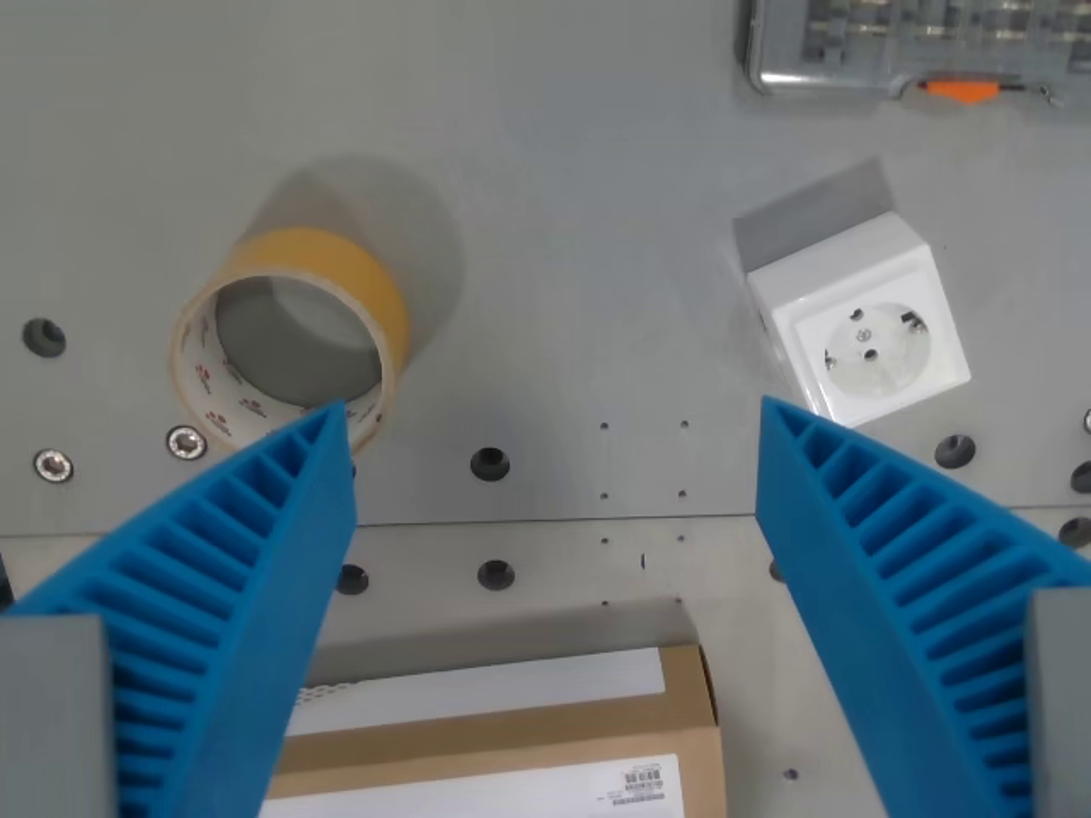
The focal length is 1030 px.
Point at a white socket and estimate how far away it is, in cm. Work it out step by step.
Location: (854, 307)
Opposite edges: (828, 239), (896, 410)
Apparent span = √((896 - 828)² + (410 - 239)²) = 184 px
True span ≈ 7.5 cm
Depth = focal length · true span / apparent span = 1030 · 7.5 / 184 = 42.0 cm
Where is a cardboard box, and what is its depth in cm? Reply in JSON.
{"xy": [604, 733], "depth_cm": 46.7}
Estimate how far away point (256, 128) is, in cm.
40.3
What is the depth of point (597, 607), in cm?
50.7
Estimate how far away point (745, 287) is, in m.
0.434
